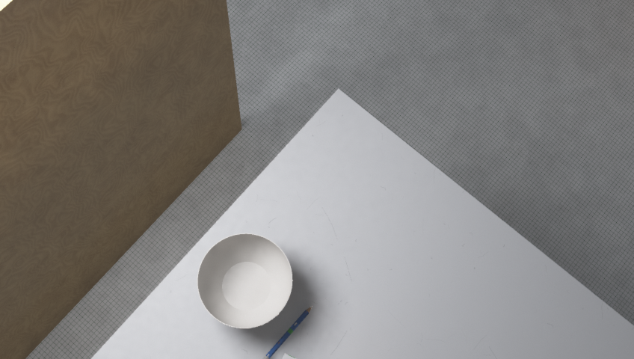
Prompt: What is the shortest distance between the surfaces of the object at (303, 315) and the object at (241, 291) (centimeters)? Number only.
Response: 4.0

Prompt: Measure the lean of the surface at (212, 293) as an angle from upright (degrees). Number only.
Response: 40

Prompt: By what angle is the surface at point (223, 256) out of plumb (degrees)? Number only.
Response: 36

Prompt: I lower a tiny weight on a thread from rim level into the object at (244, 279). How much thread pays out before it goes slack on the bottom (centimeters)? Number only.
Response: 6.4

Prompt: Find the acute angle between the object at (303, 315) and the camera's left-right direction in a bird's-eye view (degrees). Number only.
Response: 49

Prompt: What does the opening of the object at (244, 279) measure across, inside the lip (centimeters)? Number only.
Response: 13.1

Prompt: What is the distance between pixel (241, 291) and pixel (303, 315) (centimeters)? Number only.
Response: 9.8

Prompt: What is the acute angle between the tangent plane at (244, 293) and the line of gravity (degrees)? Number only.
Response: 90

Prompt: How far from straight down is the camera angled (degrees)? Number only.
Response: 16

